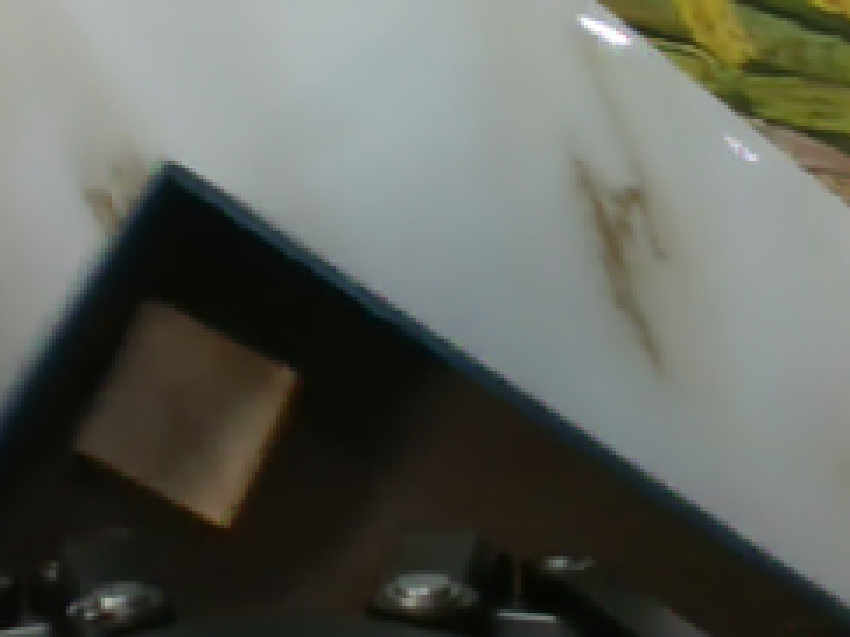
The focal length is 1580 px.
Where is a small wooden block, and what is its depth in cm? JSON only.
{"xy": [194, 400], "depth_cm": 29.3}
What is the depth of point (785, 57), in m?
0.32
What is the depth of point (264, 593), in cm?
30.7
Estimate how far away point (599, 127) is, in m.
0.32
